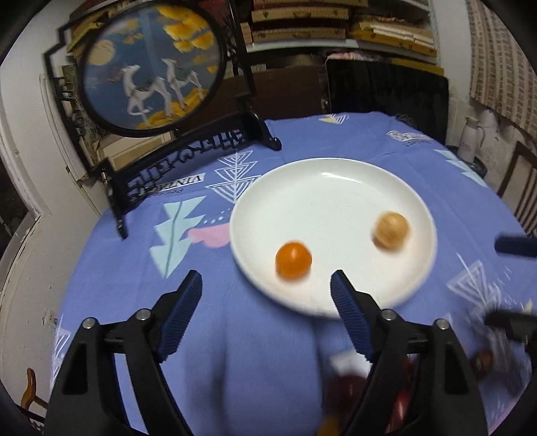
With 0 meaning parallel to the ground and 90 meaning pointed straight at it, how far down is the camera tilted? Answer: around 43 deg
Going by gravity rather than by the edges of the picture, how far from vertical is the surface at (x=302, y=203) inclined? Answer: around 87 deg
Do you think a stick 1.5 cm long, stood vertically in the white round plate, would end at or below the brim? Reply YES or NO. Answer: YES
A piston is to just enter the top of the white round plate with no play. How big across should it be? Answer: around 24.5 cm
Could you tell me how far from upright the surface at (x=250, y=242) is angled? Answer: around 49 deg
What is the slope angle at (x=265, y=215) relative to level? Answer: around 23 deg
